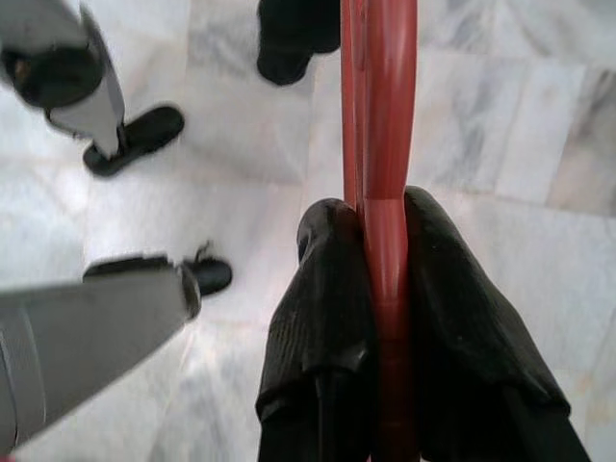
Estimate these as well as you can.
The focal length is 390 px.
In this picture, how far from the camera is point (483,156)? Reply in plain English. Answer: Approximately 77.4 centimetres.
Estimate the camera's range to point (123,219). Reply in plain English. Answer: The depth is 67.9 centimetres.
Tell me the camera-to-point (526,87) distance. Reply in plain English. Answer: It's about 79.5 centimetres away.
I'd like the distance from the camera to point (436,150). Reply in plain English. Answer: Maybe 75.9 centimetres.
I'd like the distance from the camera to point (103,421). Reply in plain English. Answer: Close to 66.1 centimetres.
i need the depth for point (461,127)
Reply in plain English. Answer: It's about 76.9 centimetres away.
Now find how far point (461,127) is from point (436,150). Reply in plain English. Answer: Estimated: 7.3 centimetres.
